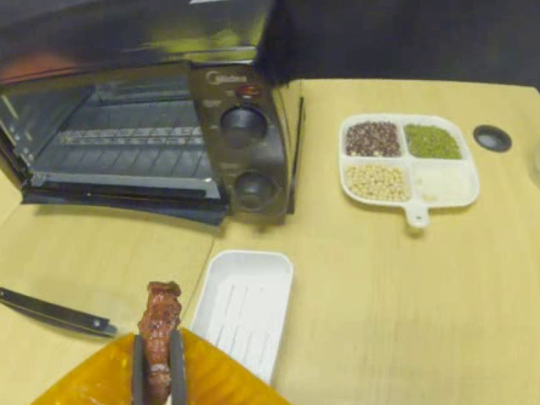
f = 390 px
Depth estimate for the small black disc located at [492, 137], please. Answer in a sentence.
Seen from the camera, the small black disc located at [492, 137] lies at a depth of 18.5 inches.
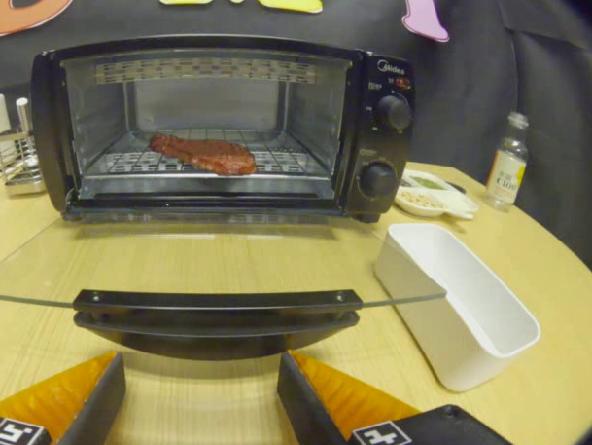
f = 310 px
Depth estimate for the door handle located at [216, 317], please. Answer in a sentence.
Seen from the camera, the door handle located at [216, 317] lies at a depth of 4.9 inches.
